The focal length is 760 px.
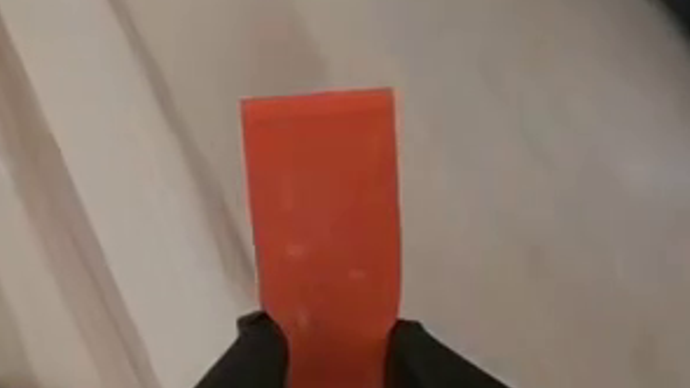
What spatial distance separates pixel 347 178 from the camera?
9.1cm

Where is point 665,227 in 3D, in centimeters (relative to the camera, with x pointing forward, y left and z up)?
(17.6, -7.0, -0.8)

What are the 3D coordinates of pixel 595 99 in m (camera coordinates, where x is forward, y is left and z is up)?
(0.185, -0.057, 0.022)

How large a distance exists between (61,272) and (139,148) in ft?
0.167

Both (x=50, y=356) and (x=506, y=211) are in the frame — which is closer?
(x=506, y=211)

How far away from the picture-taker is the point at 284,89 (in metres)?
0.216

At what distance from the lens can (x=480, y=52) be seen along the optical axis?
196mm

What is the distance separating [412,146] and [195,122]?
6.9cm

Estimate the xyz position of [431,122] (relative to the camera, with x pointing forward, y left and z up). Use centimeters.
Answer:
(19.9, -2.1, 1.8)

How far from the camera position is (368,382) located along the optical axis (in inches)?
3.97

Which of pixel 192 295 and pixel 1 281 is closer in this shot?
pixel 192 295

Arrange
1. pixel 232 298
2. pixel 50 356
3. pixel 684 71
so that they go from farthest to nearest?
pixel 50 356
pixel 232 298
pixel 684 71

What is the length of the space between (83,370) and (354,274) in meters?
0.173

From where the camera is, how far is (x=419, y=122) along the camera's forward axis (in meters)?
0.200

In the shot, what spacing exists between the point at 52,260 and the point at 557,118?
6.49 inches

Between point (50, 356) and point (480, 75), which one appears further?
point (50, 356)

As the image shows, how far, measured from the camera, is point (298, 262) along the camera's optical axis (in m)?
0.094

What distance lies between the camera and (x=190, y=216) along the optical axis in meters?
0.225

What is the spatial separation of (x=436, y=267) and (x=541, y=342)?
0.101 ft

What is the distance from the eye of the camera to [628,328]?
0.177 m

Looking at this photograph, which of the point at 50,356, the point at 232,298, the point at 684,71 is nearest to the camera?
the point at 684,71

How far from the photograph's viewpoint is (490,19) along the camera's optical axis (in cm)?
19.5

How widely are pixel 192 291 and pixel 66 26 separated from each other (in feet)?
0.338
